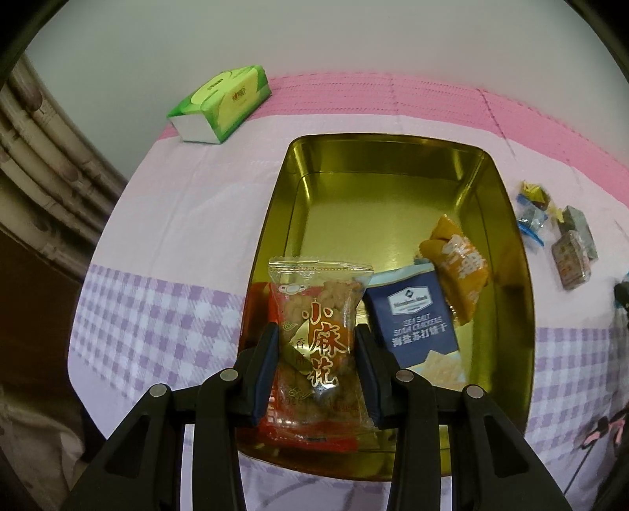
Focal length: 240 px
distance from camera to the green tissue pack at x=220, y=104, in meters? About 0.243 m from the camera.
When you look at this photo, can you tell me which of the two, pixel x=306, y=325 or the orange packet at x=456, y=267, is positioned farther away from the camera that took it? The orange packet at x=456, y=267 lies farther out.
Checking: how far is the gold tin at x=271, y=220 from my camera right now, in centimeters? Roughly 15.8 cm.
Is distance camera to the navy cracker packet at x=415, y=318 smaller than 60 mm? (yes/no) No.
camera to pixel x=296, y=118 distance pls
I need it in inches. I'd say 10.8 in.
